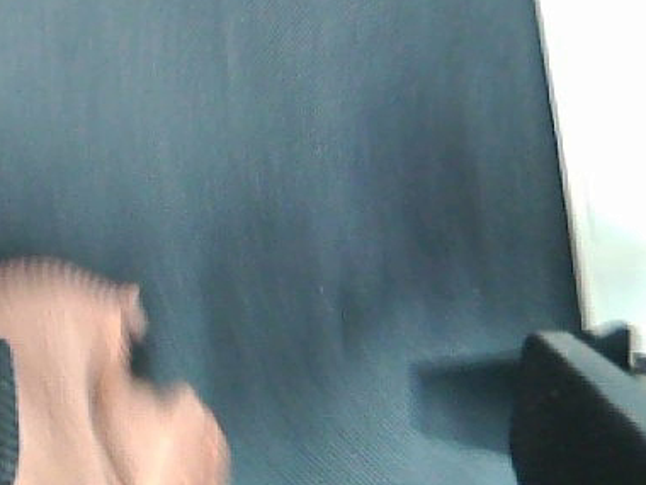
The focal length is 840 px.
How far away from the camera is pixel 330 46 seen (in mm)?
330

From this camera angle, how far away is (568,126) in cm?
43.6

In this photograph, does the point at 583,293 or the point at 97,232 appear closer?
the point at 97,232

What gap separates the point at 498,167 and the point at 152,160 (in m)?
0.194

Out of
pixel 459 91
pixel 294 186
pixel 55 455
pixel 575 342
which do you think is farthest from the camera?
pixel 459 91

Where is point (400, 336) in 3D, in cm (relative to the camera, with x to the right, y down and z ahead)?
(3.1, 3.8, 35.1)

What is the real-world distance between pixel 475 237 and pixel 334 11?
12.5cm

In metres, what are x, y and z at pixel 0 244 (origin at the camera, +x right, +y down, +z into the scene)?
(-0.091, 0.001, 0.234)

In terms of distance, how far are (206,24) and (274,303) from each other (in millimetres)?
102

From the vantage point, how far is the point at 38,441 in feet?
0.780

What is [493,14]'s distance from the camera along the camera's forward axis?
1.339 ft

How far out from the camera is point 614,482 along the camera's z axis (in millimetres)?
97

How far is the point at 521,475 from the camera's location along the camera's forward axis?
124 millimetres

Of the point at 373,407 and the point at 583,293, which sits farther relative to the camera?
the point at 583,293

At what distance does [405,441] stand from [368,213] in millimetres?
93

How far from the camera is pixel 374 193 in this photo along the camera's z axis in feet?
1.128

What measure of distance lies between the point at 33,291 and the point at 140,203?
0.046m

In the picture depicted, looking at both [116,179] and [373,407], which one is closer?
[116,179]

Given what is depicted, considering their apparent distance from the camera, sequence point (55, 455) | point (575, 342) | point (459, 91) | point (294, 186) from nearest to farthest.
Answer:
point (575, 342) < point (55, 455) < point (294, 186) < point (459, 91)

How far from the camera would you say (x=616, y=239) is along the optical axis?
0.434 metres

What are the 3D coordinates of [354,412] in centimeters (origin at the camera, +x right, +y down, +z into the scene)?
(1.2, 6.5, 33.1)

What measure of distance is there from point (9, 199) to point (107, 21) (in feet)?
0.218

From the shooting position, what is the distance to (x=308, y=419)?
315mm
